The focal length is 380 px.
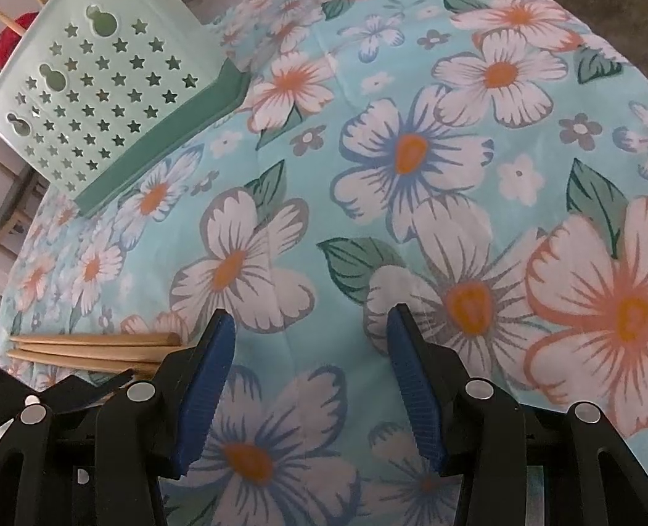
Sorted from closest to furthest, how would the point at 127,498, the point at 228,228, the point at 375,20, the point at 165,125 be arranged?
the point at 127,498 < the point at 228,228 < the point at 375,20 < the point at 165,125

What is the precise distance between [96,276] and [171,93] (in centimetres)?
12.4

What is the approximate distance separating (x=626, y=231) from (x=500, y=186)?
4.6 cm

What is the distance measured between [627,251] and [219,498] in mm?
148

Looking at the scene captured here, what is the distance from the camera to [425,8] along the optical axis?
0.606 ft

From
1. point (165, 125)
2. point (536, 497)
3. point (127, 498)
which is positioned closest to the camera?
point (127, 498)

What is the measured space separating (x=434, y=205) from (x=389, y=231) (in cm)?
1.8

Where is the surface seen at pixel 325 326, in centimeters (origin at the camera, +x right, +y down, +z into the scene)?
(0.0, 2.0, 11.8)

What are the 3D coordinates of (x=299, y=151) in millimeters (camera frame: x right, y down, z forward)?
(-11, -49, 163)

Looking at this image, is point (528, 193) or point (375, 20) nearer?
point (528, 193)

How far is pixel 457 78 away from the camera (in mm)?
145

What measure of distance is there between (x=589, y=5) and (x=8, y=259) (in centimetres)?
232.1

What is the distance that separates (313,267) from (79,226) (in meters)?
0.258

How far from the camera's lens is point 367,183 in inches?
5.44

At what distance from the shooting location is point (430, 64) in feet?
0.515

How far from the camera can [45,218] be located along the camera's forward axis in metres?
0.343

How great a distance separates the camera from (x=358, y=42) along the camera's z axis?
19.0 cm

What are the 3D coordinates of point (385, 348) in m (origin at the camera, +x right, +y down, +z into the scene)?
(0.018, 0.025, 0.108)

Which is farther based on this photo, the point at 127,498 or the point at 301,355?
the point at 301,355

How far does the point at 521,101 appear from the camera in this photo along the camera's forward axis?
125mm

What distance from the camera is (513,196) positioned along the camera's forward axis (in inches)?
4.38

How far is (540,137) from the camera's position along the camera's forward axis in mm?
115

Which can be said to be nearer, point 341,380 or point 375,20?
point 341,380
